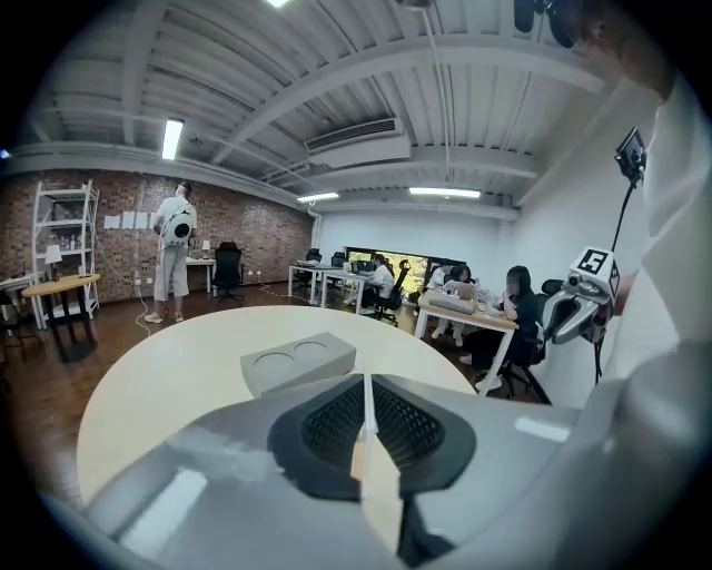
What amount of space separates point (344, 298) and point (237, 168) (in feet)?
12.237

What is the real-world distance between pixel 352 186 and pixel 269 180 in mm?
1885

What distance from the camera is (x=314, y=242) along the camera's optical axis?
5066 millimetres

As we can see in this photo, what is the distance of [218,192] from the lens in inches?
102.17

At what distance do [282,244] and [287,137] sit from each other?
107.86 inches

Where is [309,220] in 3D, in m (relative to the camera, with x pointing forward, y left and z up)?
(4.888, 1.528, 2.092)

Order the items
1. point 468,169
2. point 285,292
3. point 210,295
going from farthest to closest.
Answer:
point 285,292
point 210,295
point 468,169

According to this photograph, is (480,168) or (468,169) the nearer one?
(480,168)

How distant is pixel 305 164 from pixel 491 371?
379.7cm

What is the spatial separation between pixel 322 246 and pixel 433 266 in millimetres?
3247

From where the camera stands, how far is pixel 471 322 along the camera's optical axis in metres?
1.065

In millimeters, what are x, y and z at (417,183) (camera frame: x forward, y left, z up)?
(2978, -1177, 2131)

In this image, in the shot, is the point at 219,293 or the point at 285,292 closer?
the point at 219,293

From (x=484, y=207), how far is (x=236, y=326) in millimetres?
3772

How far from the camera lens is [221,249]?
239.1cm

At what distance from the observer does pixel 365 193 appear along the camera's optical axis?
12.368 feet

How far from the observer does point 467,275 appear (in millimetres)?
1933

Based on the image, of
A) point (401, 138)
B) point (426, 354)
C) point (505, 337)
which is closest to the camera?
point (426, 354)

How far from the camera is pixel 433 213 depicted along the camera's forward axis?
3.511 m

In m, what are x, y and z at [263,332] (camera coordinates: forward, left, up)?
(0.511, 0.322, -0.147)

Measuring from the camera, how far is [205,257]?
2.707 meters

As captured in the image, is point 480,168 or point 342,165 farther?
point 342,165

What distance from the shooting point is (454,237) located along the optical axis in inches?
133.01
